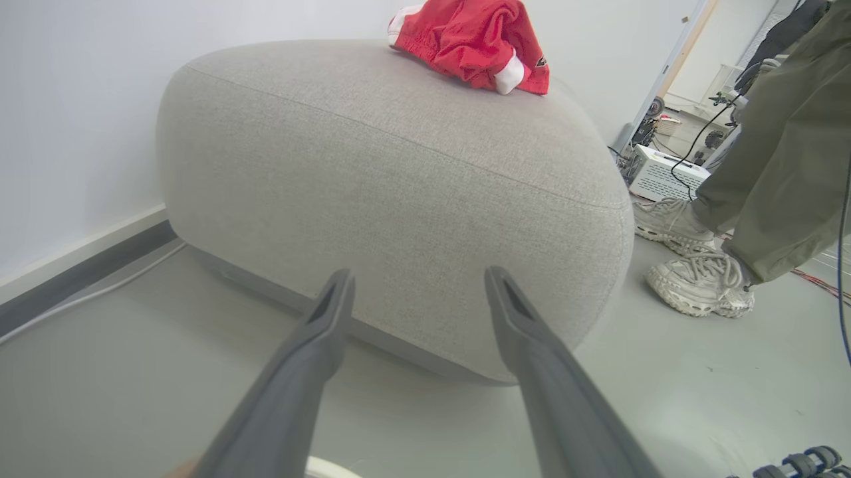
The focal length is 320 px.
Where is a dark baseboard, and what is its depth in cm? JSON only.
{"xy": [81, 269], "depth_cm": 45.2}
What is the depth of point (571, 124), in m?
0.391
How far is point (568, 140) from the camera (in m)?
0.341
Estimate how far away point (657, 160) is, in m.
1.173
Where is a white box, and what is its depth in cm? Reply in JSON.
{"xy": [665, 174], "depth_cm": 118.8}
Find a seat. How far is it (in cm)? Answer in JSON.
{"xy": [399, 166], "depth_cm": 29.8}
